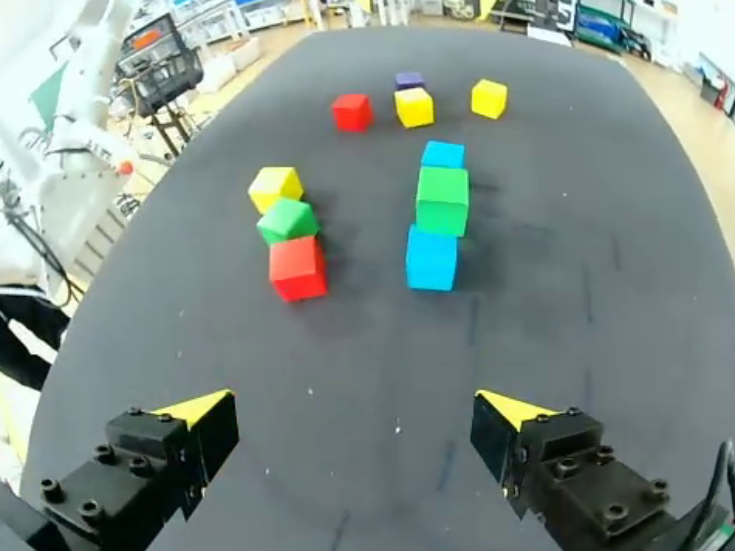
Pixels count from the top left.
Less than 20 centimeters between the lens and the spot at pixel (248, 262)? No.
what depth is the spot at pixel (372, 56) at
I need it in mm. Roughly 440 millimeters from the viewpoint.
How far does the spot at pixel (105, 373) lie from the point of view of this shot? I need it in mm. Somewhere near 210 millimeters.
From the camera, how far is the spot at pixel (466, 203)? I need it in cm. Maybe 17.2 centimeters.
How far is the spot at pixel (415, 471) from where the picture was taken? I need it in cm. Somewhere near 15.5 centimeters.
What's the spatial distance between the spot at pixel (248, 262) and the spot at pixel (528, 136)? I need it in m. The distance is about 0.295 meters.
